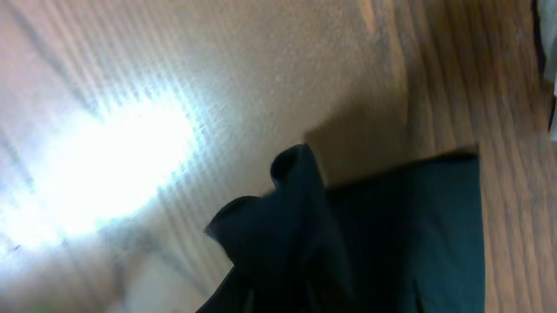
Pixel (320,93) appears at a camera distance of 0.184 m.
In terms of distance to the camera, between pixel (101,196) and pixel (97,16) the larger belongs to pixel (101,196).
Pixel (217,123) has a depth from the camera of 0.187 m.
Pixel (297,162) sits 0.193 m from the camera.
